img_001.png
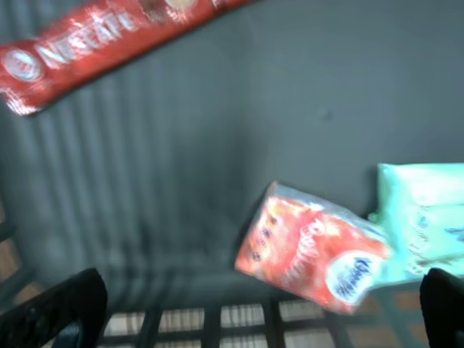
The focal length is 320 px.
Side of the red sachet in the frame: left.
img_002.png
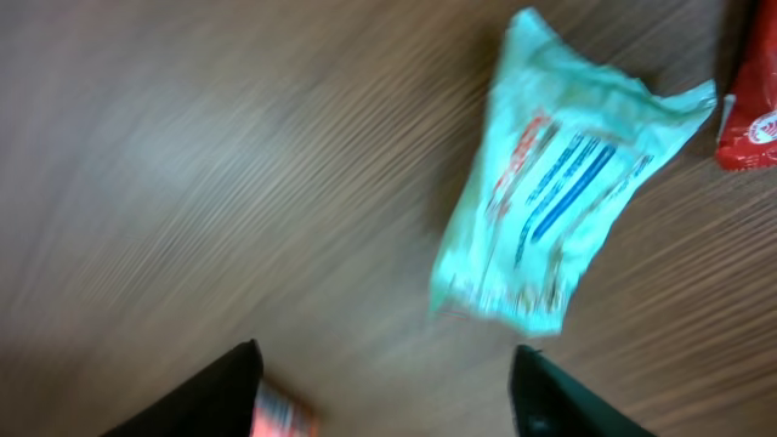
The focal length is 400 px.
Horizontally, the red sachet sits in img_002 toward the right.
